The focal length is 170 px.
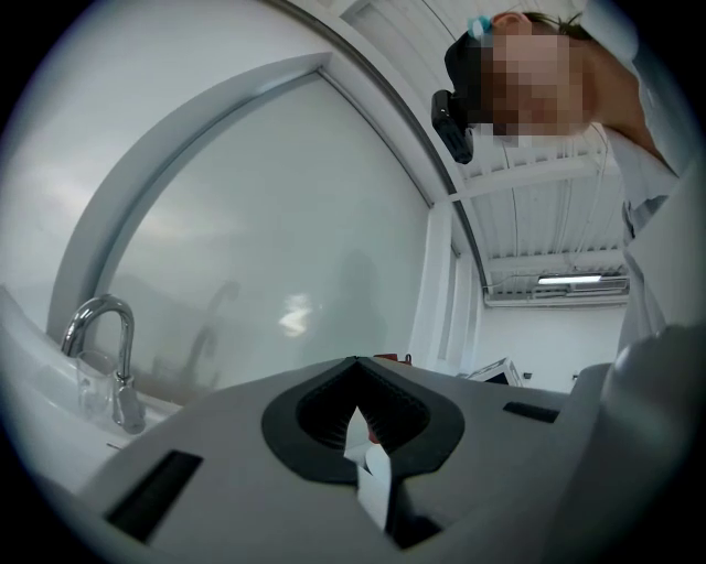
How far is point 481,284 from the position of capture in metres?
3.15

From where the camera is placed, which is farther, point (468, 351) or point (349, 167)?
point (468, 351)

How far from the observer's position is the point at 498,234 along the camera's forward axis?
2.01m

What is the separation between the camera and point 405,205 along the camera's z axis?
4.074ft

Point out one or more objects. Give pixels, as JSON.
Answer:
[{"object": "ceiling tube lamp", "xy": [570, 280]}]

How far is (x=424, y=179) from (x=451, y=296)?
150.8 cm

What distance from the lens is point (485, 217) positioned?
6.082 ft

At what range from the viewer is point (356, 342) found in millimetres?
788

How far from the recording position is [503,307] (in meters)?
3.21

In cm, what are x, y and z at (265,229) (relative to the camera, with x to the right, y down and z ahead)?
(-31.1, -17.3, 52.6)

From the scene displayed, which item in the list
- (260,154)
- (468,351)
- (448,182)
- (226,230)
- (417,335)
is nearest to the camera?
(226,230)

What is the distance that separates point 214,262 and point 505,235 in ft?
10.40

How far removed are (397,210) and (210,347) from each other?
1278mm

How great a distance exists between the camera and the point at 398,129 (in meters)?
1.04

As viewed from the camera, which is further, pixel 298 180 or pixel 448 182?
pixel 448 182

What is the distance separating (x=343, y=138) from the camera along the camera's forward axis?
815mm

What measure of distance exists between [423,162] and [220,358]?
187.0 cm

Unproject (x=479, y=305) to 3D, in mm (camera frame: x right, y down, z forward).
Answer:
(2404, 517, 2741)
